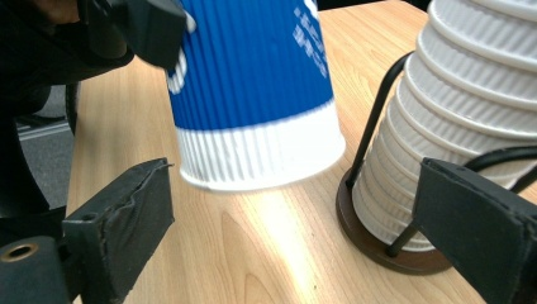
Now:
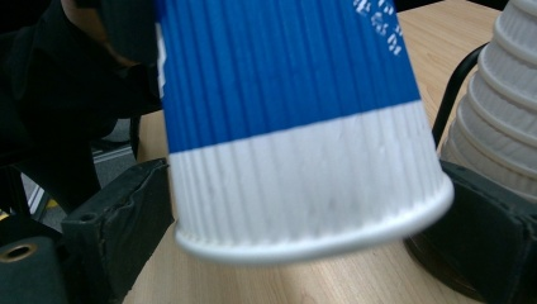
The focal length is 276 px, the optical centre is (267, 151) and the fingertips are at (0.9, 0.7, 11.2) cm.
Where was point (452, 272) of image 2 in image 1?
[376, 249]
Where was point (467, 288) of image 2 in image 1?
[387, 261]
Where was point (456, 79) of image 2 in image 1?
[388, 79]
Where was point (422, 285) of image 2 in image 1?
[351, 260]
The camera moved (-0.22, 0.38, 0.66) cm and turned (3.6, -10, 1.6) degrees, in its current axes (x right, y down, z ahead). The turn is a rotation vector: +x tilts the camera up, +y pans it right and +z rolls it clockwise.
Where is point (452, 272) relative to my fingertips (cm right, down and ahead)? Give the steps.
In image 1: (376, 249)
Lens distortion: small
Corrected for the turn = (376, 249) rotated by (-3.6, 10, -1.6) degrees = (444, 275)
Parallax in x = 444 - 452 = -8 px, too small to triangulate
Estimated depth: about 17.5 cm
Right of the camera: about 11.9 cm
Down from the camera: about 7.8 cm
Offset = (right, down, depth) - fingertips = (11.9, 7.8, 17.5) - (0.9, 0.7, 11.2) = (11.0, 7.1, 6.3) cm
Between the fingers? no
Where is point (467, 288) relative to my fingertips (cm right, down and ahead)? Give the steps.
In image 1: (387, 261)
Lens distortion: small, but the parallax is too slight for a reliable depth
Estimated depth: about 16.9 cm
Right of the camera: about 12.4 cm
Down from the camera: about 8.4 cm
Offset = (right, down, depth) - fingertips = (12.4, 8.4, 16.9) - (0.9, 0.7, 11.2) = (11.5, 7.7, 5.7) cm
Between the fingers? no
